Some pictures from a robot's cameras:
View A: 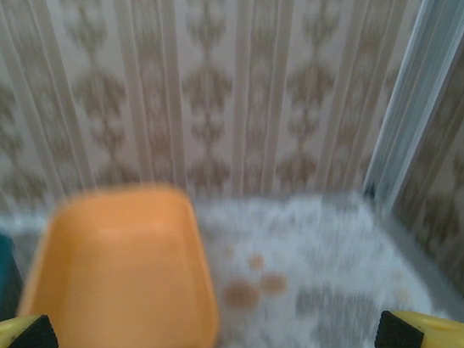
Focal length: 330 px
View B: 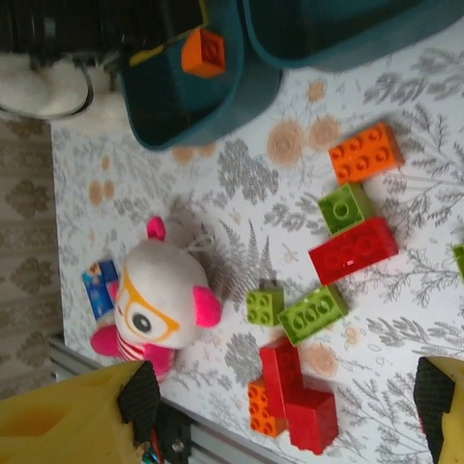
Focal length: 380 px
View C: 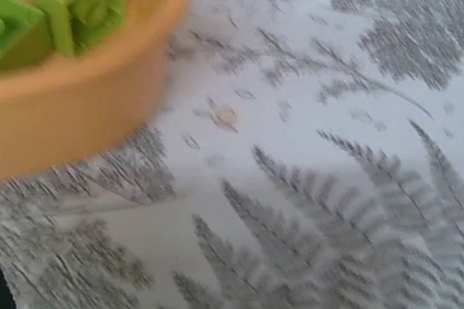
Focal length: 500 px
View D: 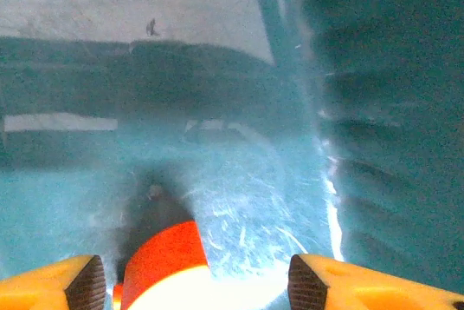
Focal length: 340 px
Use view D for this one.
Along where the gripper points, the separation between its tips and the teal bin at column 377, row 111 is 2.6 centimetres.
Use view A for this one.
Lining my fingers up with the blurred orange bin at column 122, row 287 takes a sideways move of 10.2 centimetres left.
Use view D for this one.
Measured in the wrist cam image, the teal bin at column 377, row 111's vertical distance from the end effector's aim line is 3.7 centimetres up.
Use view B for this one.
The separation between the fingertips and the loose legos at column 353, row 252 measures 20.4 centimetres.
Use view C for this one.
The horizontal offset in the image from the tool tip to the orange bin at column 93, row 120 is 4.9 centimetres left.
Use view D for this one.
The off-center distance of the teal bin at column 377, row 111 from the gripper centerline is 5.5 centimetres right.
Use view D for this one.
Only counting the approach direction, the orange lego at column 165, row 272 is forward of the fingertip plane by 0.7 centimetres.
